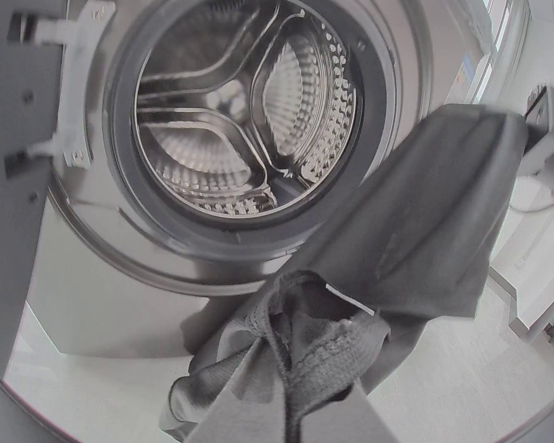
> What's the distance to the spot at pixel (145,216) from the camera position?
~20 cm
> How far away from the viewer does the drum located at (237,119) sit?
~44 cm
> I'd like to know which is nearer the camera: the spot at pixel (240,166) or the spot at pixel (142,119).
the spot at pixel (142,119)
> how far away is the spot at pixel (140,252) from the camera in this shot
~22 cm
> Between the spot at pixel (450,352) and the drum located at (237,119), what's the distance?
~112 cm
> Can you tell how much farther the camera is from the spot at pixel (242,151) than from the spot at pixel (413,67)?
~29 cm
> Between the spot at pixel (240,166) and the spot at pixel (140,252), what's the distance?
~35 cm
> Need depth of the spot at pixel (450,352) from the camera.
~65 cm
